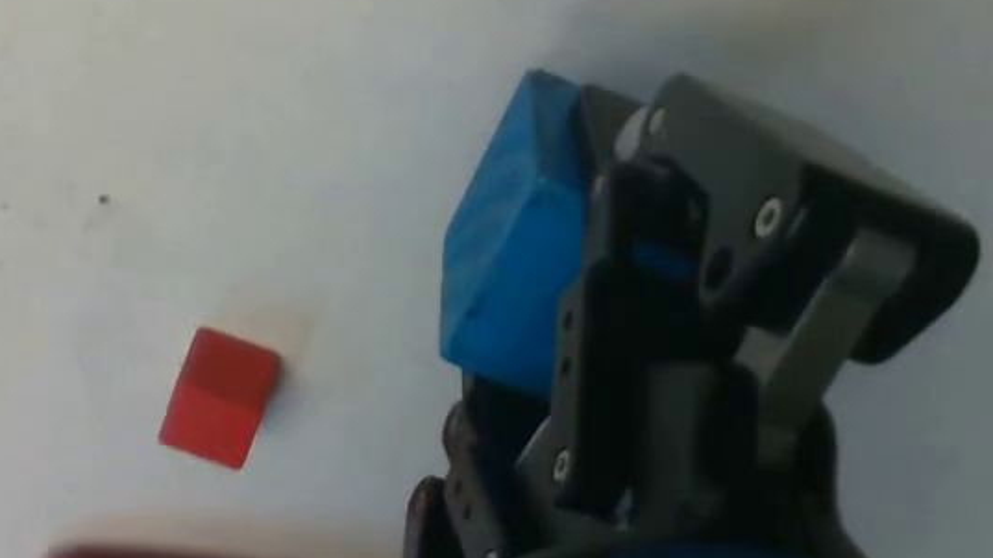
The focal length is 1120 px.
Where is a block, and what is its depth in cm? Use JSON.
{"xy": [224, 388], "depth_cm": 35.0}
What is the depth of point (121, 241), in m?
0.345
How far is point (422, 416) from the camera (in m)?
0.381
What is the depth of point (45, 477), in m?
0.418
